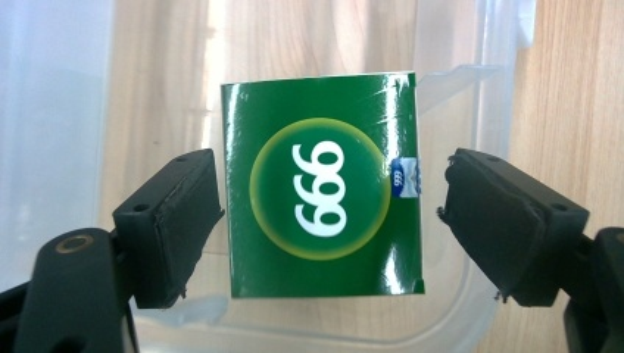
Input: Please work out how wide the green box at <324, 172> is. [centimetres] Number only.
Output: 7.8
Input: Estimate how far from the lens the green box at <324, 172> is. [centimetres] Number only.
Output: 12.9
